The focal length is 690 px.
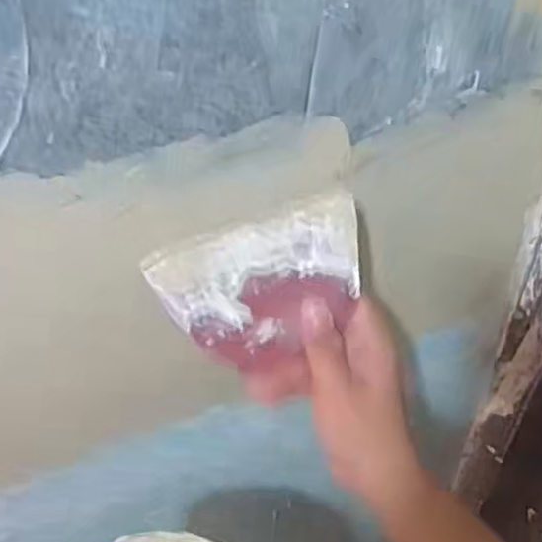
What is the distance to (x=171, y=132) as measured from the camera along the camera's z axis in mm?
360

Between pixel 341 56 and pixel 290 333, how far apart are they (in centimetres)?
16.5

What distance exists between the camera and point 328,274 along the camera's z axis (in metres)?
0.422

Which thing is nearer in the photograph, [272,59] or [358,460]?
[272,59]

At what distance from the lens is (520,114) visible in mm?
423

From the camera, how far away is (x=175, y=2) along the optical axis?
0.311 m

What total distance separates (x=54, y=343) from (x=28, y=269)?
69mm

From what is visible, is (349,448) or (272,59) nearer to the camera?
(272,59)

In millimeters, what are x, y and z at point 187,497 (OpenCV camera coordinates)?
(-85, 231, 683)

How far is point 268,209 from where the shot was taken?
39.9cm

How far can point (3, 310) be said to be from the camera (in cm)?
57.2

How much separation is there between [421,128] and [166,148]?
0.482 ft

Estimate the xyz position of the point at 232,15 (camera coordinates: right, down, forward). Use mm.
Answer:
(-15, -108, 322)

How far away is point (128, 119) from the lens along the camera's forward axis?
0.345m

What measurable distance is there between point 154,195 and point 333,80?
0.109 meters

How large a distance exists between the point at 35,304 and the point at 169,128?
28.9cm

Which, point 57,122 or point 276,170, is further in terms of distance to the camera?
point 276,170

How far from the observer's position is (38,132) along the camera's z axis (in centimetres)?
33.5

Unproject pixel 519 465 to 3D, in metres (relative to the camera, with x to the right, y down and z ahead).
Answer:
(0.360, 0.280, 0.939)

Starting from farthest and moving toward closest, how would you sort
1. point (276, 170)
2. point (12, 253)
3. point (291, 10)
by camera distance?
1. point (12, 253)
2. point (276, 170)
3. point (291, 10)

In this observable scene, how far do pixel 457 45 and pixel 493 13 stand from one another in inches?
0.86

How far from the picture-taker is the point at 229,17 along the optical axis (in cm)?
32.2

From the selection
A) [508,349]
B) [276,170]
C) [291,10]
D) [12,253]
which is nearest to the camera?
[291,10]
